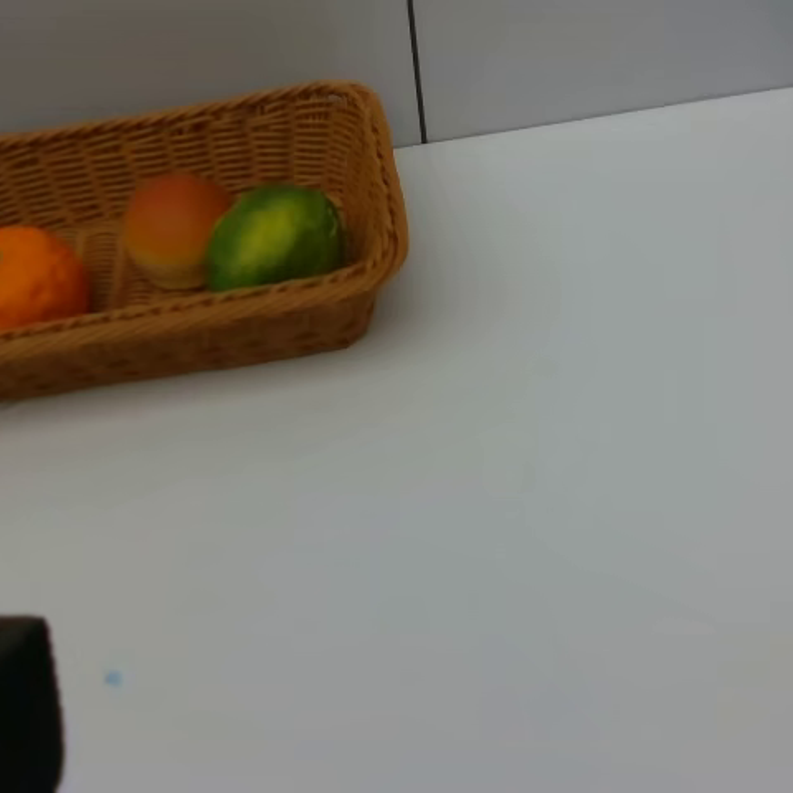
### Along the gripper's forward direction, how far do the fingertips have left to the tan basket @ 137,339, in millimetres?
Estimated 356mm.

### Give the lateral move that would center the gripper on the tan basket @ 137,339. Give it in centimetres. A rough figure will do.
Estimate: 13cm left.

